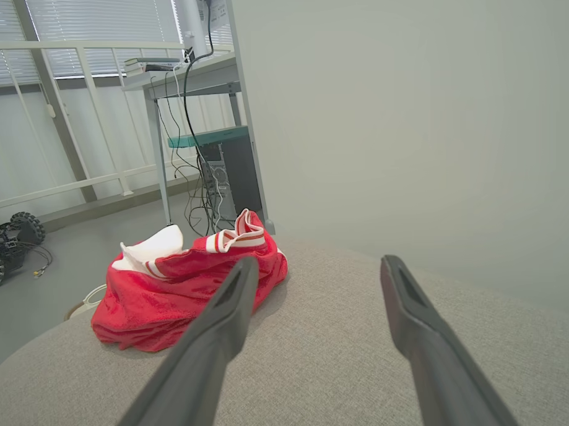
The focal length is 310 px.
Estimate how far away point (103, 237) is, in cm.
174.4
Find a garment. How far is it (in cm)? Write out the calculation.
Position in the image: (179, 295)
Edges: (93, 315), (276, 244)
Apparent span = sqrt((276 - 93)**2 + (315 - 244)**2) = 196 px
True span ~ 21.4 cm
Distance = focal length * true span / apparent span = 310 * 21.4 / 196 = 33.8 cm
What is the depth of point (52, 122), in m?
1.83
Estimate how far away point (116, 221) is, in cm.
198.2
